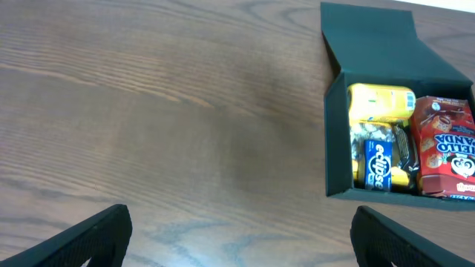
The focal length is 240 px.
Measuring sideways from the blue Eclipse mint pack at (x=378, y=148), which edge of the frame, right or left, could a ruler reach in the shortest distance?
=> right
Suppose the picture is shown in a mirror. Does the blue Eclipse mint pack at (x=378, y=148) then appear on the right?
=> no
